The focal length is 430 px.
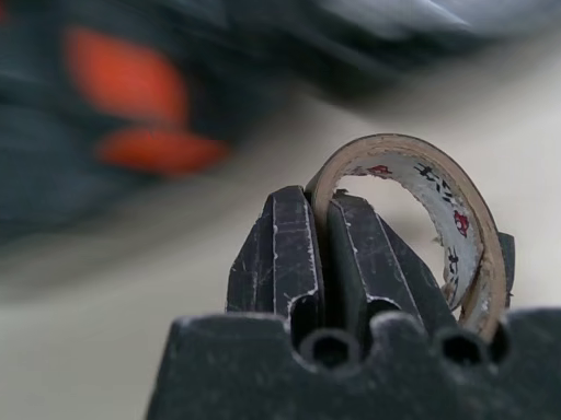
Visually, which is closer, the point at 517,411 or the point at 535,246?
the point at 517,411

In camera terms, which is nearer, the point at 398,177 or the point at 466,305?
the point at 466,305

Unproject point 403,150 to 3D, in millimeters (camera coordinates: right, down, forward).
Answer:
(32, -15, 110)

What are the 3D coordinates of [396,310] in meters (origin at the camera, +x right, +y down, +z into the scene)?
(0.017, 0.014, 0.063)

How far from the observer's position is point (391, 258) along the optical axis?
0.233 feet

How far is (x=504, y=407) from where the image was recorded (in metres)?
0.05

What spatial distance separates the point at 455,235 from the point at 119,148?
0.327 ft

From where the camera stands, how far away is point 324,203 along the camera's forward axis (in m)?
0.10

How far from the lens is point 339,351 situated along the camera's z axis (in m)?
0.06

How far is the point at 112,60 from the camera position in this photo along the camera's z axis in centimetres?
13.8

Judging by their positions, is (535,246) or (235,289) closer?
(235,289)

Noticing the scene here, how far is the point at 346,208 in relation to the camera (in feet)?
0.29

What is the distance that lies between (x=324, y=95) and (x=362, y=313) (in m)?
0.10

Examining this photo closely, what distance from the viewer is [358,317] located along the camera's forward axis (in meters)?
0.06

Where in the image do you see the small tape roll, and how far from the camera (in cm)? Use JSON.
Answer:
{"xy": [453, 224], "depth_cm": 11.5}

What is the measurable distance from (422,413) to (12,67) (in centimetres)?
14.9

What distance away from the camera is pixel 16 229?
12.5cm

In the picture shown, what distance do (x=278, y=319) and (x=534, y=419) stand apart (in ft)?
0.10
